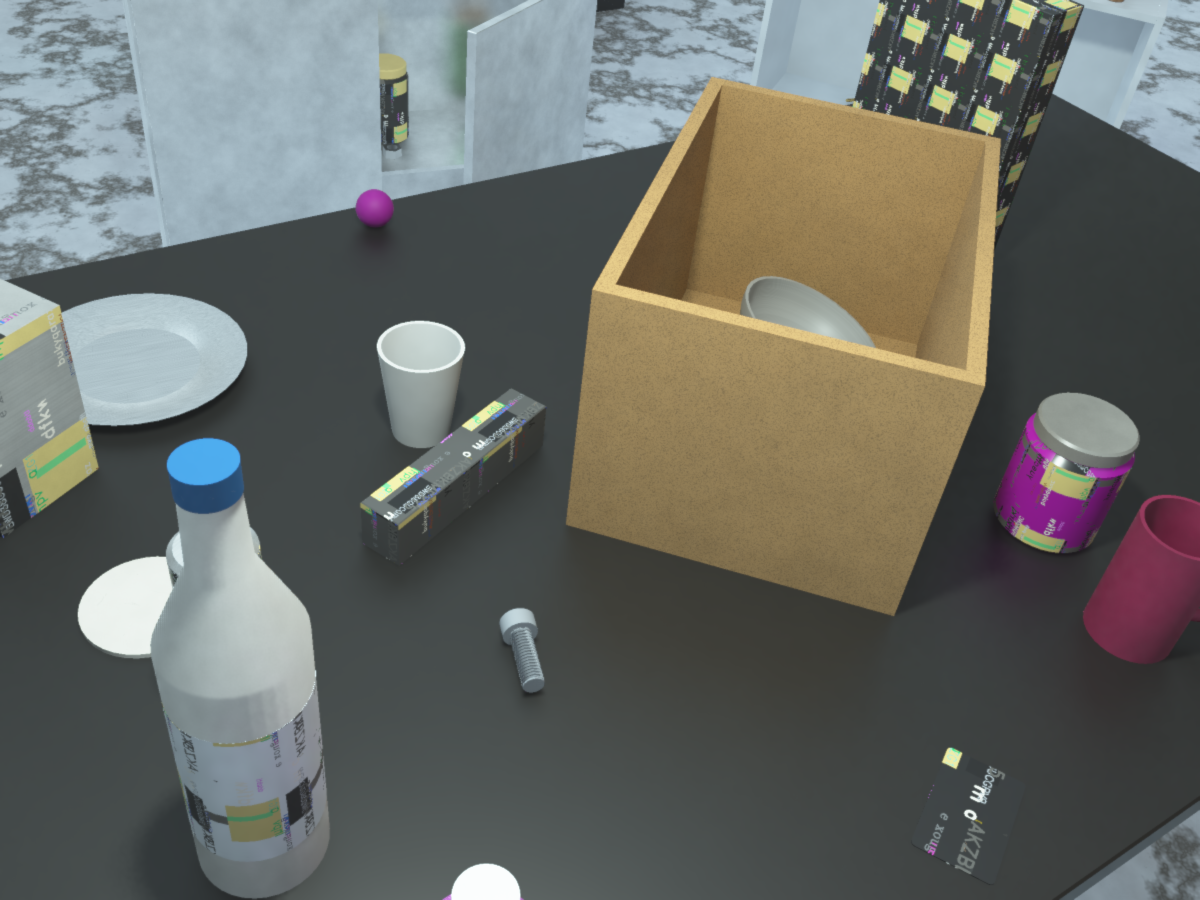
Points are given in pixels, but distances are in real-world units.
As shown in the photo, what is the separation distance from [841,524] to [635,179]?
650 mm

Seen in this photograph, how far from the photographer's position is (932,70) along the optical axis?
45.98 inches

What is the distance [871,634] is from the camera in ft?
2.86

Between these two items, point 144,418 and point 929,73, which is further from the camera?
point 929,73

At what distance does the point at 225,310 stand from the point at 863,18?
4.629 feet

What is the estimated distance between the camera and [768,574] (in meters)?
0.90

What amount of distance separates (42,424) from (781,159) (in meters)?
0.66

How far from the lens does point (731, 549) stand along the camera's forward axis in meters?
0.89

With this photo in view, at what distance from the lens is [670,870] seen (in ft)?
2.34

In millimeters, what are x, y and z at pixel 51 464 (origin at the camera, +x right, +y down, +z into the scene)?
(-406, 11, 873)

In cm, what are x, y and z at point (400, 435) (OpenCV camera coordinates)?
(-16.5, -1.2, 97.4)

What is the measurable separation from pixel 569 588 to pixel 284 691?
0.33 meters

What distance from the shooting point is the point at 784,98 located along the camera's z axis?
3.434 ft

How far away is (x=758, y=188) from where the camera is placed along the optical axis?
3.631ft

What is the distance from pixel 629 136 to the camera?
10.833 feet

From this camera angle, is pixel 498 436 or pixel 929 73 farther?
pixel 929 73

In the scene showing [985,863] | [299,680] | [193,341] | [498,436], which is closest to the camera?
[299,680]
